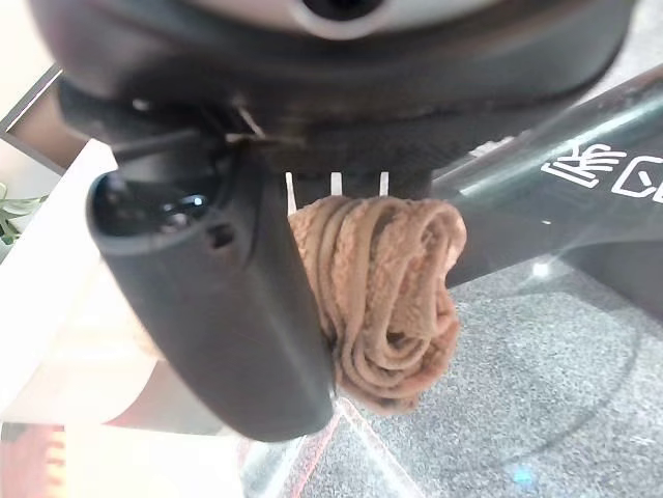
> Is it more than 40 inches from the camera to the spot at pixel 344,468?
No
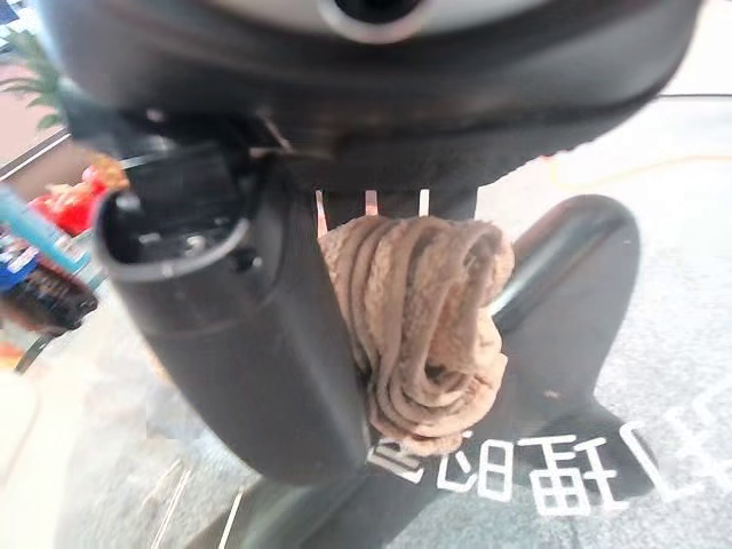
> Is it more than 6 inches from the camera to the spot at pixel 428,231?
No
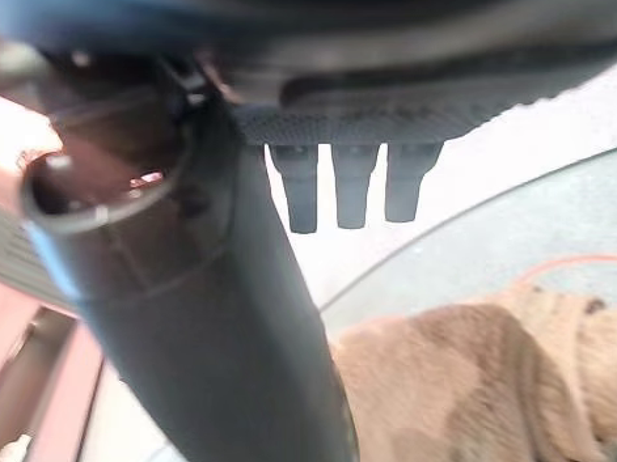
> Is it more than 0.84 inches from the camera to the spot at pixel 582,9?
Yes
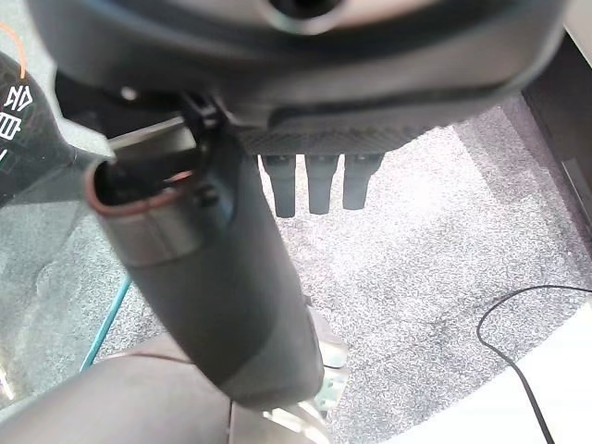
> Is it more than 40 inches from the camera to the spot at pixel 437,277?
No
